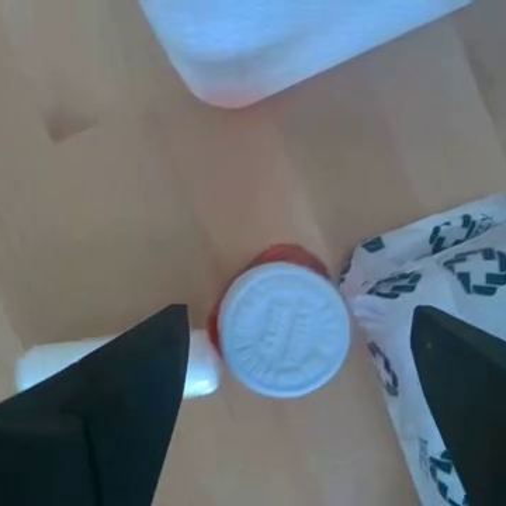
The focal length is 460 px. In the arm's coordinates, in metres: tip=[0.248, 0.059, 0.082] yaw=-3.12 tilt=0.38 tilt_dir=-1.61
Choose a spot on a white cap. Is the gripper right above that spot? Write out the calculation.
White cap: at (284, 331)
Going straight down, the gripper lands at: (304, 331)
Offset right in the picture ≈ -0.005 m
Offset up in the picture ≈ 0.001 m
Picture right, in the arm's axes = (cos(yaw), sin(yaw)) = (cos(-3.12), sin(-3.12)) = (-1.000, -0.022)
Picture up, in the arm's axes = (-sin(yaw), cos(yaw)) = (0.022, -1.000)
Move = offset right · picture right + offset up · picture up = -0.005 · (-1.000, -0.022) + 0.001 · (0.022, -1.000) = (0.005, -0.001) m
Target = tip + move = (0.248, 0.059) + (0.005, -0.001) = (0.253, 0.058) m
Length of the move = √(0.005² + (-0.001)²) = 0.005 m
Lined up (within 0.02 m)? 0.005 < 0.02, so yes
